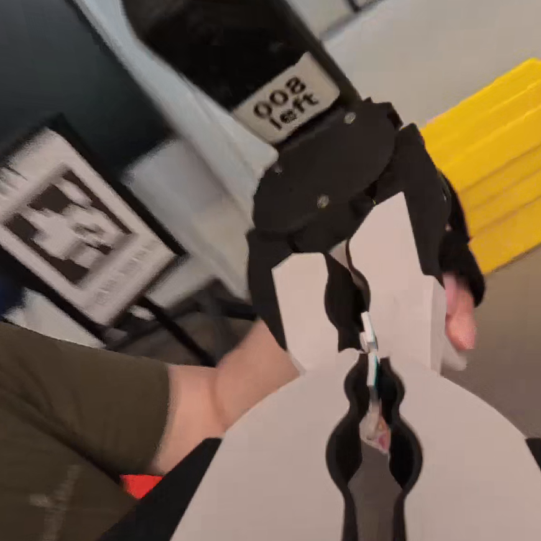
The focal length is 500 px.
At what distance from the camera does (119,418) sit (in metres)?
0.425

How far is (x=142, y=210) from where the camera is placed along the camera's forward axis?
3.519ft

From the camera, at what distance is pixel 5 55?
149.5 centimetres

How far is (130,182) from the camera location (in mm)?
3006

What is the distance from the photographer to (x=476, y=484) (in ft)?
0.240

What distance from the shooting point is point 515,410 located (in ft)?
1.122

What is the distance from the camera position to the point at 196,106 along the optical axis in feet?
9.620

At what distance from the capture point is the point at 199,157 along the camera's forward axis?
116.30 inches
